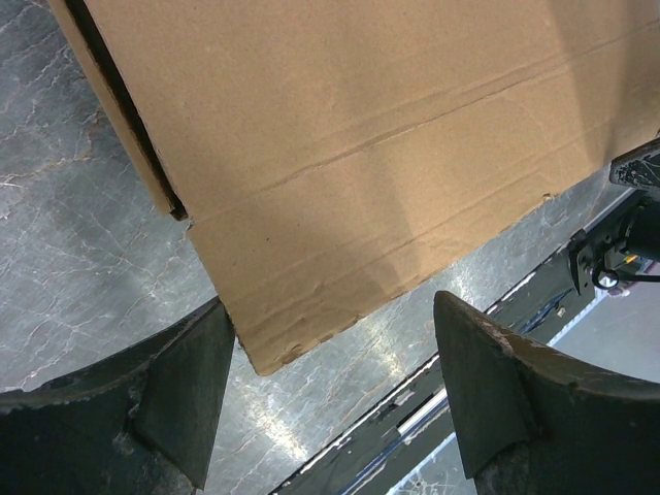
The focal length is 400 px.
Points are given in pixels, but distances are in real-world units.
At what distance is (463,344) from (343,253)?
0.051 meters

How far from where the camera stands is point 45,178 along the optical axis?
0.609 feet

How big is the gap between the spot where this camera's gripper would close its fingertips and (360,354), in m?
0.191

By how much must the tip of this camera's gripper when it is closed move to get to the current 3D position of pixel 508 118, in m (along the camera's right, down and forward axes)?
(0.072, -0.071, 0.012)

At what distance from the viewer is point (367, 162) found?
5.47 inches

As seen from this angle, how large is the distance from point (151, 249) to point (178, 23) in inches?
5.58

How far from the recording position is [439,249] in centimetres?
16.1

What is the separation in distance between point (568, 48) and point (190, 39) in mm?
155

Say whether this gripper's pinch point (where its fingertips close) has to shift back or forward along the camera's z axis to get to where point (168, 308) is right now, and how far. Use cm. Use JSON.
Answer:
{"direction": "forward", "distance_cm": 8.7}

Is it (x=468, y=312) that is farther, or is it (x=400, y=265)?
(x=400, y=265)

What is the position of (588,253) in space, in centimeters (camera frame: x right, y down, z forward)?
(27.1, 0.7, 42.9)

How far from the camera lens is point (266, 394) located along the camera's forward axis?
0.965ft

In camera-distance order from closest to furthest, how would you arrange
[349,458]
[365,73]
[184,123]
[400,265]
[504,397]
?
[504,397]
[184,123]
[365,73]
[400,265]
[349,458]

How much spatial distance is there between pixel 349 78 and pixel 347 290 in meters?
0.072

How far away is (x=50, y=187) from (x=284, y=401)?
21.0cm

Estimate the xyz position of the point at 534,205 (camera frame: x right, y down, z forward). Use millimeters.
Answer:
(90, -19, 182)

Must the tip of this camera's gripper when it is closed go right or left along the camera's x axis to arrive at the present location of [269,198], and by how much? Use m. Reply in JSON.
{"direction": "left", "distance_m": 0.019}

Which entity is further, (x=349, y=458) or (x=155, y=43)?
(x=349, y=458)

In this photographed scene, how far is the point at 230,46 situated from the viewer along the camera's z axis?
0.368 ft

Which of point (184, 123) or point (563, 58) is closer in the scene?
point (184, 123)

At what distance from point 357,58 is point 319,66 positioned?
0.047 ft

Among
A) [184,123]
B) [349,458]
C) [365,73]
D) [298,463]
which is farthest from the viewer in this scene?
[349,458]

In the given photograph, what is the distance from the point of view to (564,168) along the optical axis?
0.613 feet

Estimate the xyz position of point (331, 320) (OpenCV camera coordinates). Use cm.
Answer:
(-0.2, 2.7, 14.6)

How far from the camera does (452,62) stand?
14.5cm

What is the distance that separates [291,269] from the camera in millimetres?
134

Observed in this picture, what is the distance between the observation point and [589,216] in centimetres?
42.1
